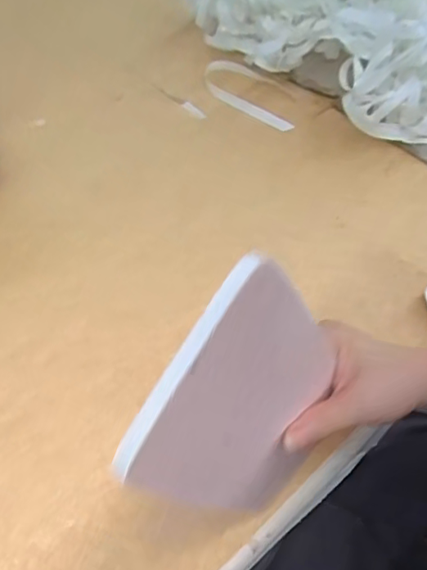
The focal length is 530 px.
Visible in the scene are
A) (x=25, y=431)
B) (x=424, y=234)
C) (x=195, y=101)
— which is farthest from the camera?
(x=195, y=101)

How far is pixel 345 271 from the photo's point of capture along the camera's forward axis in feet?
1.483

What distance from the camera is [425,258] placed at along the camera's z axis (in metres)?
0.451

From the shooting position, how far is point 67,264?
1.501 feet

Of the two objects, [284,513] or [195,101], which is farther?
[195,101]

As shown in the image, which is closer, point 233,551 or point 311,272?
point 233,551

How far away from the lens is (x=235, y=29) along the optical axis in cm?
56.3

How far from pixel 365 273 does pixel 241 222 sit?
11.5cm

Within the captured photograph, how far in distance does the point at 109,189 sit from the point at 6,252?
0.110m

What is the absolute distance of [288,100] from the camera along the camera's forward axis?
1.836 ft

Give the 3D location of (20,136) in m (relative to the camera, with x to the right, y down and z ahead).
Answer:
(-0.194, -0.146, 0.535)

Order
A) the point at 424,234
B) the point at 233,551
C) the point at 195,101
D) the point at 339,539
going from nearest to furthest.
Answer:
the point at 233,551
the point at 339,539
the point at 424,234
the point at 195,101

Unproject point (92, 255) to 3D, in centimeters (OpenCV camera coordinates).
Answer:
(-10.7, -2.4, 46.1)

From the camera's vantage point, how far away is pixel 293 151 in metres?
0.533

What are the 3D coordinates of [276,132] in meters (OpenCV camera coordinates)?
(0.060, -0.146, 0.544)

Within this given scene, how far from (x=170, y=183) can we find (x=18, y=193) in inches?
5.64

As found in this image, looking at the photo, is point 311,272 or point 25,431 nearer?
point 25,431

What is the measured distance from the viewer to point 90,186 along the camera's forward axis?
0.502 metres

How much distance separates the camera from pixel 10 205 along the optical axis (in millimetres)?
489

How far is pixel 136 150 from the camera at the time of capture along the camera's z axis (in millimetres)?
523

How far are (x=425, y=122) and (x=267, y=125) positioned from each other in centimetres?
14.3

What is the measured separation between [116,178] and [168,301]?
0.139m

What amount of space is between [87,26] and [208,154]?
8.79 inches
